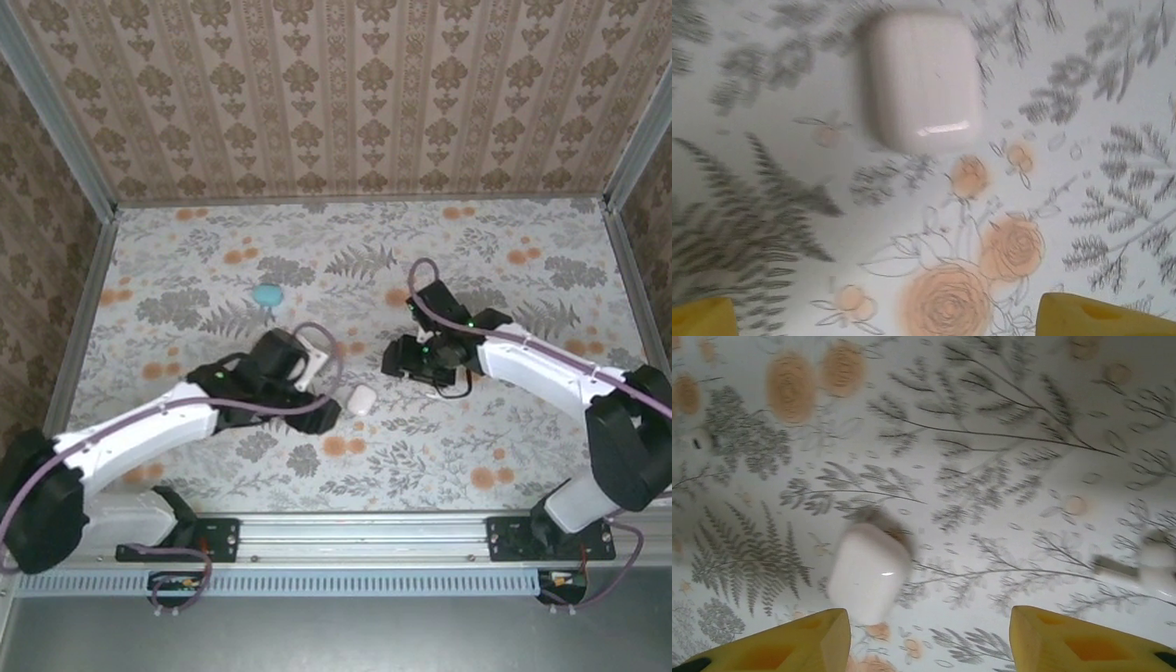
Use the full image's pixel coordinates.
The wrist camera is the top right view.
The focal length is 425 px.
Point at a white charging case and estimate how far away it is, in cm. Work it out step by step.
Location: (923, 80)
Edges: (915, 7), (929, 153)
Size in pixels = √((929 - 915)² + (153 - 7)²) = 147 px
True size ≈ 6.2 cm
Depth = focal length × true size / size in pixels = 425 × 6.2 / 147 = 17.9 cm
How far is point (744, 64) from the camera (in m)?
0.17
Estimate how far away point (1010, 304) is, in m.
0.19
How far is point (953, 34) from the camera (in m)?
0.18
